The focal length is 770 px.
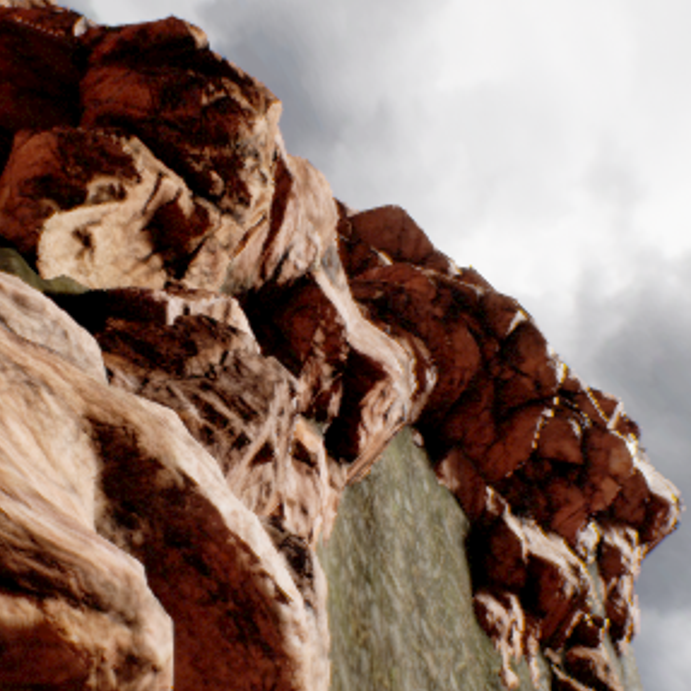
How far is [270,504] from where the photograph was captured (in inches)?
593

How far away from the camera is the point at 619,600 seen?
75413 mm

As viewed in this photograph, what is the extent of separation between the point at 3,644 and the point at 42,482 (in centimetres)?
135

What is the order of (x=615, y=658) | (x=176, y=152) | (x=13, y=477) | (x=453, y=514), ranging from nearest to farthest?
(x=13, y=477), (x=176, y=152), (x=453, y=514), (x=615, y=658)

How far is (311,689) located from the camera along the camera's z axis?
6.94 meters

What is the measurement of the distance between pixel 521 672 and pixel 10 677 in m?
53.7

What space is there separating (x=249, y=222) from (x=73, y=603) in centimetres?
1748

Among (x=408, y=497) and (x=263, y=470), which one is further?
(x=408, y=497)

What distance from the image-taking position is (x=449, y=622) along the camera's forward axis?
147ft

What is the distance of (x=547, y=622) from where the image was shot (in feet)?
187

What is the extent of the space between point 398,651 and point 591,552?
41.2 m

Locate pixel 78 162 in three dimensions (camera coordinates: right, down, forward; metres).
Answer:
(-5.39, -3.66, 14.95)

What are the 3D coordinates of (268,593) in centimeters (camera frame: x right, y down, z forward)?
(-70, 220, 671)

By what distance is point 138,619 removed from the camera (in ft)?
13.4

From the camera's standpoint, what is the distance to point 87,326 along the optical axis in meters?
13.1

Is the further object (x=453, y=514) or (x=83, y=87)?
(x=453, y=514)

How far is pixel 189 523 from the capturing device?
644 centimetres

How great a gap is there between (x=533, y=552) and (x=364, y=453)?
88.6 ft

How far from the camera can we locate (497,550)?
54910 mm

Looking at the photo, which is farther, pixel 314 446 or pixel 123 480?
pixel 314 446

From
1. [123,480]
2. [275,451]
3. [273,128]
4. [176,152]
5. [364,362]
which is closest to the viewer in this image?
[123,480]

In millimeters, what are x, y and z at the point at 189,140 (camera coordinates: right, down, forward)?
(-3674, -4700, 17626)

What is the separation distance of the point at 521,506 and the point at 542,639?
9509 mm
